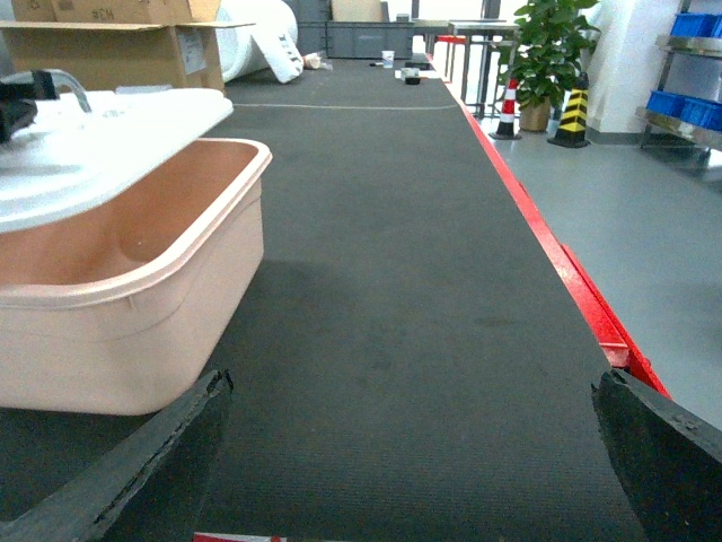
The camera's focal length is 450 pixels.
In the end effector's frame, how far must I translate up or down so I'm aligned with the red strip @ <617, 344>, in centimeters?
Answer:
Down by 21.3 cm.
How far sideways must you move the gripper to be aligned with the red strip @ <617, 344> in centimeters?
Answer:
Right by 23.7 cm.
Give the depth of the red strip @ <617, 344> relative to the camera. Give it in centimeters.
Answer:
Approx. 45.2 cm.
